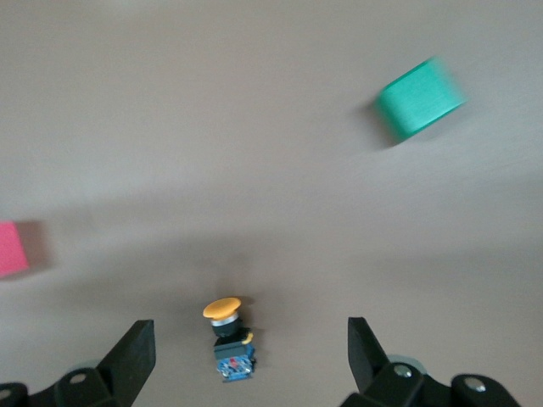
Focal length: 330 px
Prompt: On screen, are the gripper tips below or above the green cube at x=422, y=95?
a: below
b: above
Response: a

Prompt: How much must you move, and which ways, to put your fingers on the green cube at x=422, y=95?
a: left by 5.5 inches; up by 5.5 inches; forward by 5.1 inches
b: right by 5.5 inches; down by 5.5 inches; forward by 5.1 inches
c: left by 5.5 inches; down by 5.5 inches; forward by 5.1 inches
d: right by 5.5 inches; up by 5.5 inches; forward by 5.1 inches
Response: d

